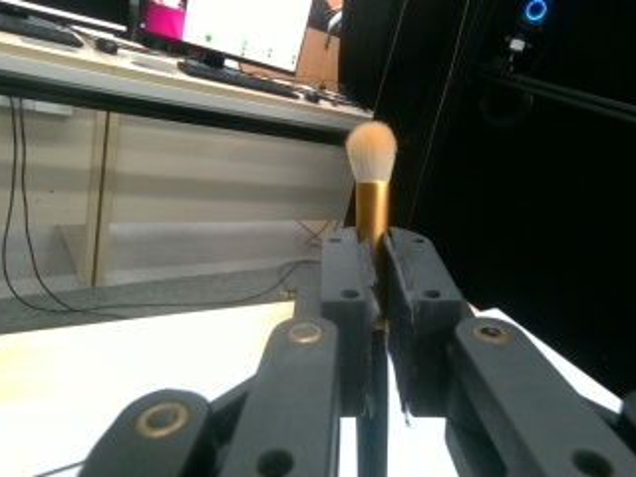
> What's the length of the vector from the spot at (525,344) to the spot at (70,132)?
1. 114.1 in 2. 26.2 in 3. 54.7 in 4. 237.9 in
3.
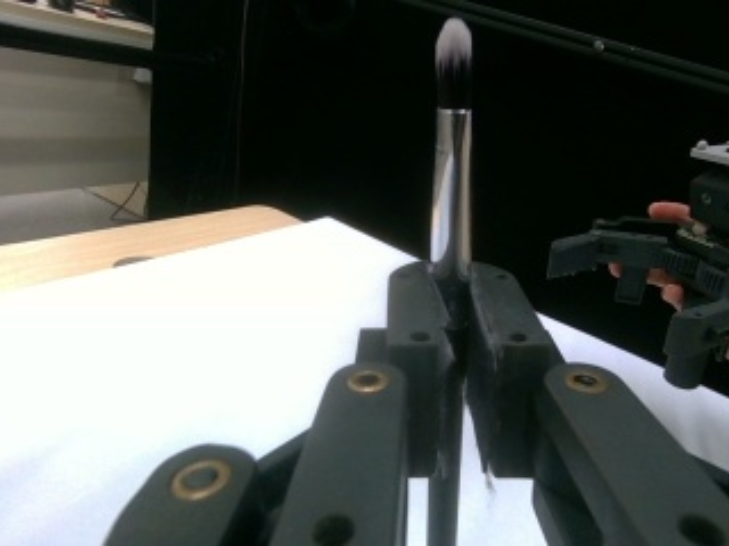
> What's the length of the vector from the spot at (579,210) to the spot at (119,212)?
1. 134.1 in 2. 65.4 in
2.
